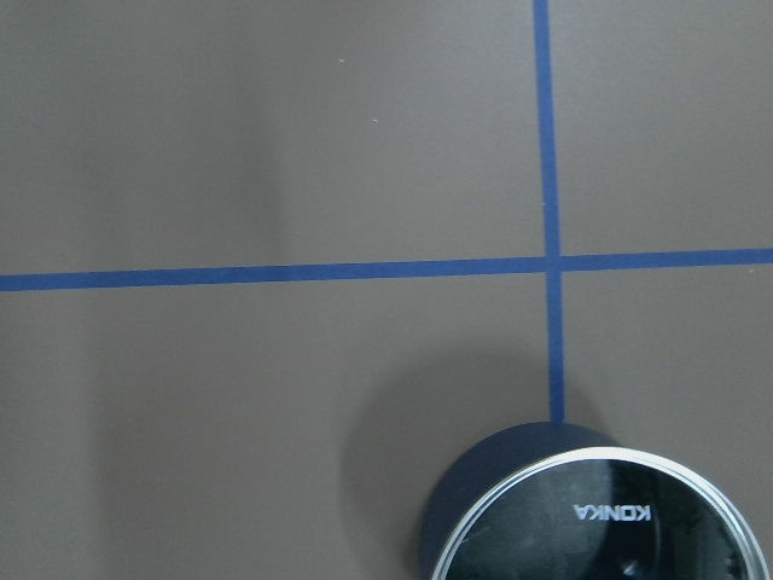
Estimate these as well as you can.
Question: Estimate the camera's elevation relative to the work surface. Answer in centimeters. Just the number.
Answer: 36.3

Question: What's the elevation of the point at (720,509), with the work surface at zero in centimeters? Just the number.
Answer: 8.5

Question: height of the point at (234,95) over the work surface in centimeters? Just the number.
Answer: 0.0

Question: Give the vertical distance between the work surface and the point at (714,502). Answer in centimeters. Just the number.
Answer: 8.4

